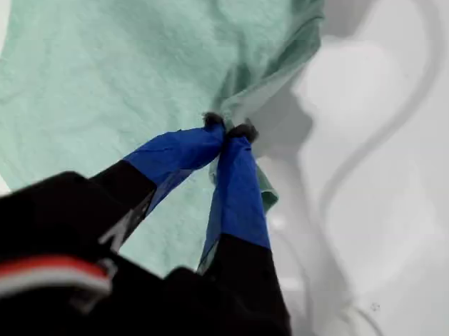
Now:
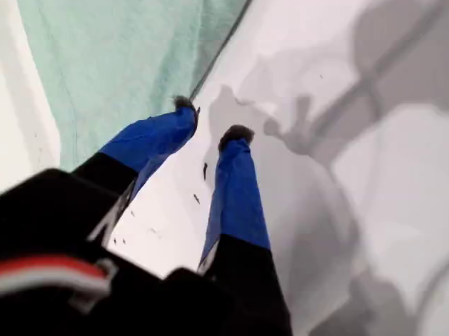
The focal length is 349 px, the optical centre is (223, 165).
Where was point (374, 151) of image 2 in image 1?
[316, 264]
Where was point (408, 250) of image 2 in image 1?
[353, 312]
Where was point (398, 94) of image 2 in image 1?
[316, 234]
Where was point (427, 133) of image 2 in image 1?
[337, 250]
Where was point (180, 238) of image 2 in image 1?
out of view
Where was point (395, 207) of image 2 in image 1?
[338, 291]
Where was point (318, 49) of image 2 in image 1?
[268, 218]
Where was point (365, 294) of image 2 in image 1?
out of view
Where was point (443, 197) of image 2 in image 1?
[357, 280]
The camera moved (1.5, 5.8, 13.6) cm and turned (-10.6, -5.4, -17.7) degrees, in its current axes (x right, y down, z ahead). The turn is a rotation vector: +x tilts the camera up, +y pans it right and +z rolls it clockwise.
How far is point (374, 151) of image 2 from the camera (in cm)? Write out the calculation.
Match in image 1: (316, 264)
Lens distortion: small
With the camera's turn undone = (316, 264) rotated by (10.6, 5.4, 17.7) degrees = (322, 227)
Parallax in y = 227 − 151 = 76 px
Pixels from centre = 227 − 165 = 62 px
Depth = (focal length × move down − pixels from centre × move ahead) ÷ parallax = (349 × 5.8 − 62 × 13.6) ÷ 76 = (2024.2 − 843.2) ÷ 76 = 1181 ÷ 76 = 15.5 cm
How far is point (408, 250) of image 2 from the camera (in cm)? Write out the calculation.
Match in image 1: (353, 312)
Lens distortion: small
With the camera's turn undone = (353, 312) rotated by (10.6, 5.4, 17.7) degrees = (341, 281)
Parallax in x = 341 − 408 = -67 px
Pixels from centre = 341 − 223 = 118 px
Depth = (focal length × move right − pixels from centre × move ahead) ÷ parallax = (349 × 1.5 − 118 × 13.6) ÷ (-67) = (523.5 − 1604.8) ÷ (-67) = -1081.3 ÷ (-67) = 16.1 cm
